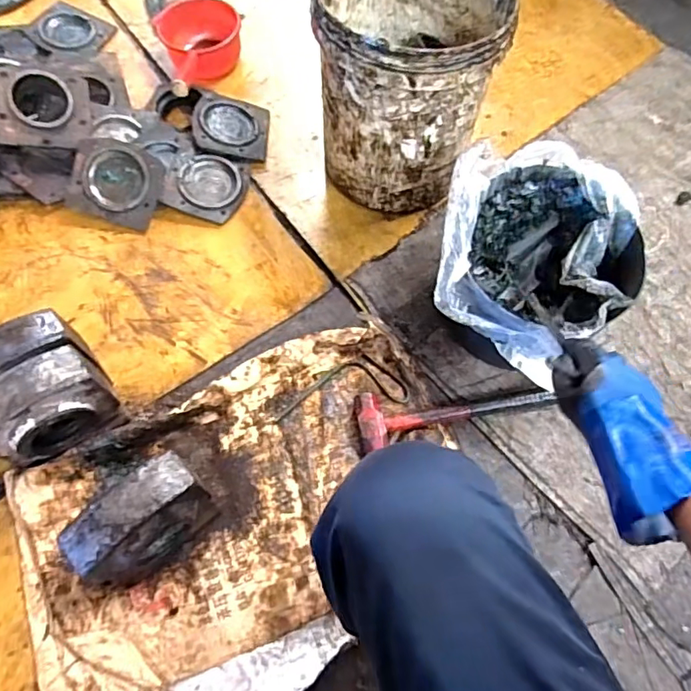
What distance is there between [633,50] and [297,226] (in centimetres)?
83.8

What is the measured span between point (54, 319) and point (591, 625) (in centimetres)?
82.0

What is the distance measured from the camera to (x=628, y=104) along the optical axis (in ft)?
3.44

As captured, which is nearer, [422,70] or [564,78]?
[422,70]

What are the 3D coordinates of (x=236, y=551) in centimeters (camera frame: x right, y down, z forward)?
(-15.0, 28.4, 73.3)

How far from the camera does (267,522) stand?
29.25 inches

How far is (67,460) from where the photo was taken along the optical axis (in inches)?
28.96

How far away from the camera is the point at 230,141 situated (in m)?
1.00

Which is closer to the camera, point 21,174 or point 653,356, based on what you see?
point 653,356

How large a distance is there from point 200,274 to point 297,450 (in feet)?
1.18

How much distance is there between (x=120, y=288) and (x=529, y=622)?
807 mm

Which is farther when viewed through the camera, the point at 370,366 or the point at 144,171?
the point at 144,171

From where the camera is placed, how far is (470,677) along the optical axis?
0.32m

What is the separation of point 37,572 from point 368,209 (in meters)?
0.75

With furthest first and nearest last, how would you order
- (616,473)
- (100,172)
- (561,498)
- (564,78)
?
(564,78) > (100,172) > (561,498) > (616,473)

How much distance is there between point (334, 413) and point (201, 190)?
48.2 cm

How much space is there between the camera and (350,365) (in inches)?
33.10

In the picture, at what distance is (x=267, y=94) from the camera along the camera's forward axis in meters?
1.09

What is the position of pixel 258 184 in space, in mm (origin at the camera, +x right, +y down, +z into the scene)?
(-162, -301, 987)

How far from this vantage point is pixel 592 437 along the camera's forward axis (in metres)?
0.50

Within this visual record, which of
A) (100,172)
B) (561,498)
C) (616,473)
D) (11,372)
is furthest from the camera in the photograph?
(100,172)

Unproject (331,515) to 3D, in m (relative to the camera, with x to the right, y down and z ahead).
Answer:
(-0.010, 0.120, 0.373)

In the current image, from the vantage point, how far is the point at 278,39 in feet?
3.81
